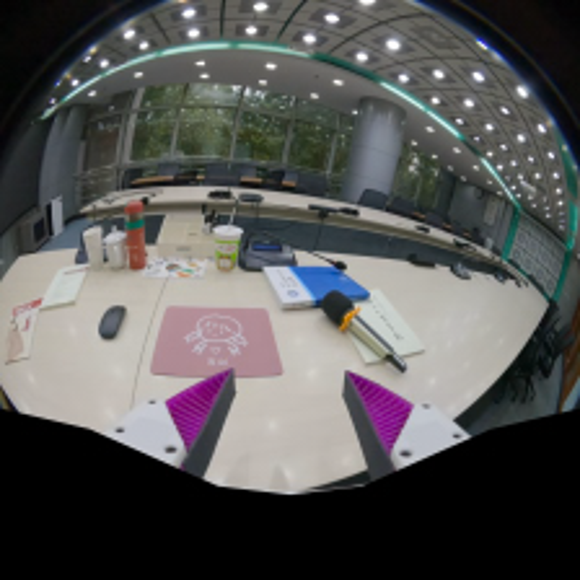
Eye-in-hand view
**Distance of the point at (x=239, y=312) relative to the point at (x=216, y=278)? [centimeters] Number only.**
18

**how far is it the point at (x=381, y=249) to the point at (x=309, y=280)
[centimeters] Number only.**
367

**Find the depth of the point at (x=381, y=249). [centimeters] Number only.**
391

**Guess how far the point at (x=239, y=312) is from the lens. [centimeters] Number only.**
55

